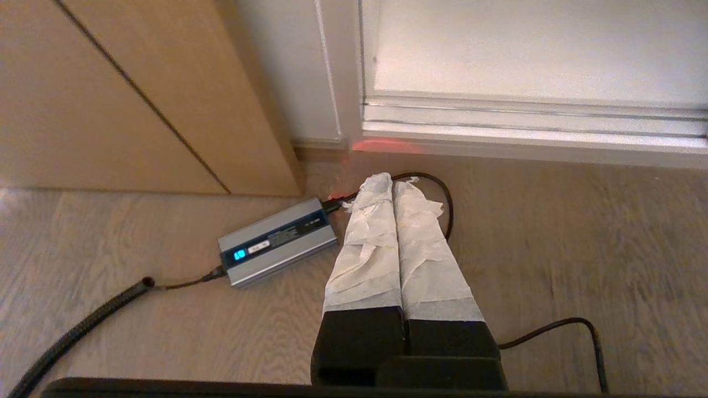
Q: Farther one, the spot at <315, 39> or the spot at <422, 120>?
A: The spot at <422, 120> is further away.
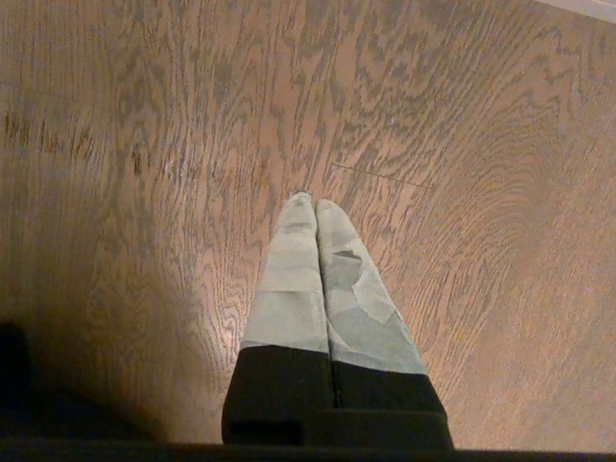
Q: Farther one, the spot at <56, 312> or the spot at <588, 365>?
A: The spot at <588, 365> is further away.
